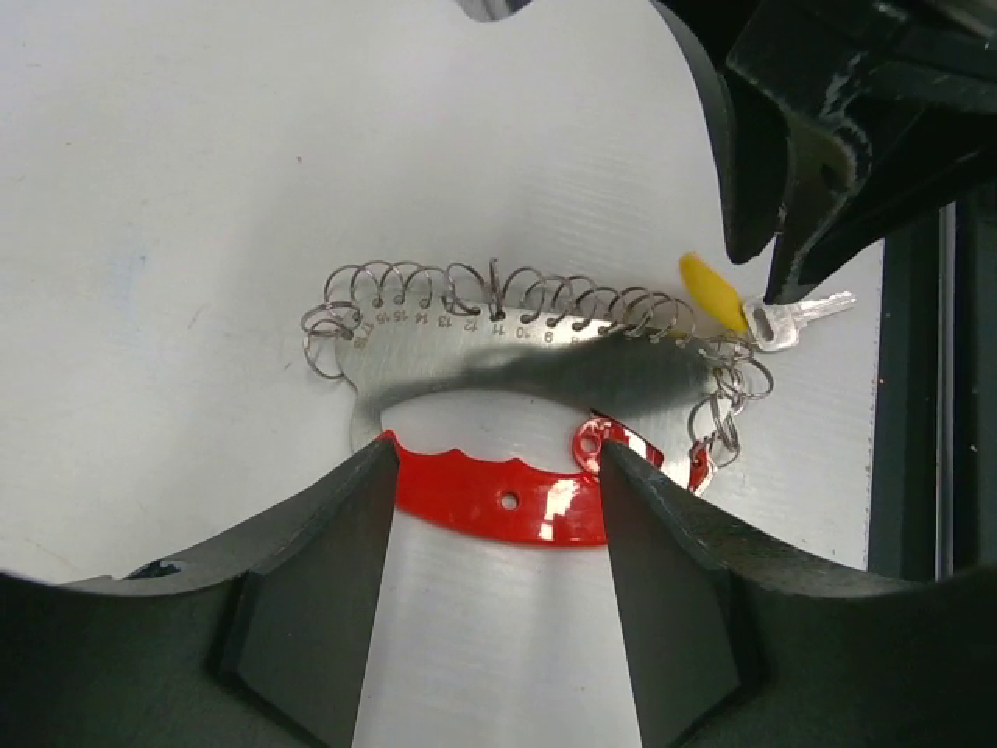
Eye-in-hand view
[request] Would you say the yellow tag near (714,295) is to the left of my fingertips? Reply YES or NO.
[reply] NO.
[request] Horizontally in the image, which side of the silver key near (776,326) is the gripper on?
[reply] Left.
